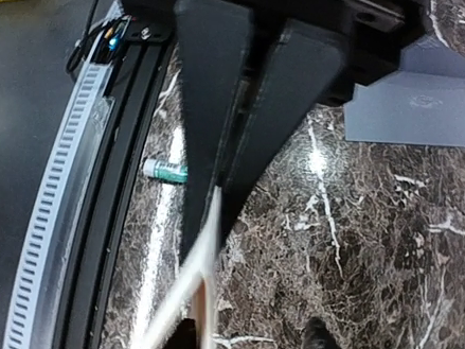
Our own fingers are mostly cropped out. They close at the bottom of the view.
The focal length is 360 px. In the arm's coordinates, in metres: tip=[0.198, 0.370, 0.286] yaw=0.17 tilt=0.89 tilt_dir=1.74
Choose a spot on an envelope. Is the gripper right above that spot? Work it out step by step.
Envelope: at (430, 100)
Where the gripper would land: (250, 316)
Gap right in the image ~ 0.239 m
Gap up in the image ~ 0.253 m
Image right, in the arm's axes = (cos(yaw), sin(yaw)) = (cos(0.17), sin(0.17)) = (0.986, 0.169)
Image up, in the arm's axes = (-sin(yaw), cos(yaw)) = (-0.169, 0.986)
Move = gap right * image right + gap up * image up = 0.239 * (0.986, 0.169) + 0.253 * (-0.169, 0.986) = (0.193, 0.290) m
Goal = tip + move = (0.198, 0.370) + (0.193, 0.290) = (0.391, 0.660) m
Distance to move = sqrt(0.193**2 + 0.290**2) = 0.348 m
Lined up (within 0.02 m)? 0.348 >= 0.02, so no
